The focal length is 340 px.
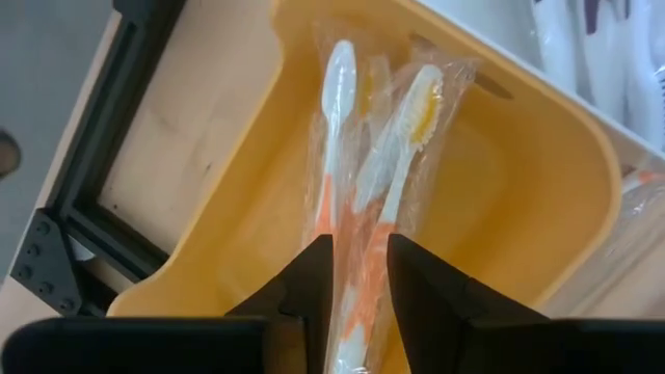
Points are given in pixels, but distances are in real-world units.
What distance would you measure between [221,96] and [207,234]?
0.09 metres

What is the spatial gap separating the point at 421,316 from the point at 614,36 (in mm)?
136

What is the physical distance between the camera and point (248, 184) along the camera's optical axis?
7.63 inches

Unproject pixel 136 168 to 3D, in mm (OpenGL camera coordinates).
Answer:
(-140, 15, -236)

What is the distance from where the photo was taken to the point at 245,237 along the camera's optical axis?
0.728ft

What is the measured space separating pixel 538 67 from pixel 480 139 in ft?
0.15

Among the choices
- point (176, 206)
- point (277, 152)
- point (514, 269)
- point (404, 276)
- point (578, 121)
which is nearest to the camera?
point (404, 276)

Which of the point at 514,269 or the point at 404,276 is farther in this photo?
the point at 514,269

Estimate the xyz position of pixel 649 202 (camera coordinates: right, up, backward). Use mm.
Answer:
(166, -6, -175)

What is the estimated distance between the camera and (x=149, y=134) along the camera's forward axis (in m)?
0.23

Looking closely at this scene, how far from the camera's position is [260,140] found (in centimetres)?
17.6

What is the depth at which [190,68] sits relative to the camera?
0.22 metres

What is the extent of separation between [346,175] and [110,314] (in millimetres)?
133

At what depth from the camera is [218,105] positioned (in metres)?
0.22

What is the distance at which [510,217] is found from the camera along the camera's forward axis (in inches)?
6.82

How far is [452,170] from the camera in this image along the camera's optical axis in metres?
0.19

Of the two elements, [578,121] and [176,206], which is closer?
[578,121]

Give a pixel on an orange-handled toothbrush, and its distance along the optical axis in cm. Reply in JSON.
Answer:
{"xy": [400, 177], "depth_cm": 13.4}
